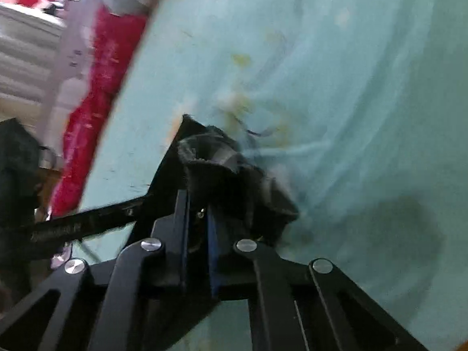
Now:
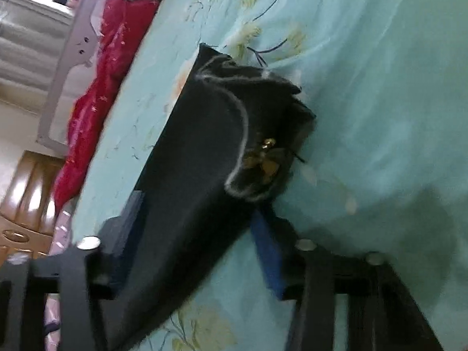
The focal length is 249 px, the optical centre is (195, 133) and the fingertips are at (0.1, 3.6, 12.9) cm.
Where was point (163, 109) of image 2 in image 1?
[157, 147]
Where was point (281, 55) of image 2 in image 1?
[268, 143]
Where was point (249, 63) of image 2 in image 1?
[238, 137]
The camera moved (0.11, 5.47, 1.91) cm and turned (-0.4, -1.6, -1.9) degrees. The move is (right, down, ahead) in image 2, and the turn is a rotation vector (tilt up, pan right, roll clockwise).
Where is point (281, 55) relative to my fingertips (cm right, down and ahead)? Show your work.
Same point in image 1: (268, 143)
Lens distortion: too large to triangulate
Estimated depth ≈ 13.8 cm
Right of the camera ≈ 5.1 cm
Down from the camera ≈ -4.6 cm
Offset = (right, down, depth) - fingertips = (5.1, -4.6, 13.8) - (0.1, 3.6, 12.9) = (5.0, -8.2, 0.9) cm
If I closed now, would that point be between the fingertips? no
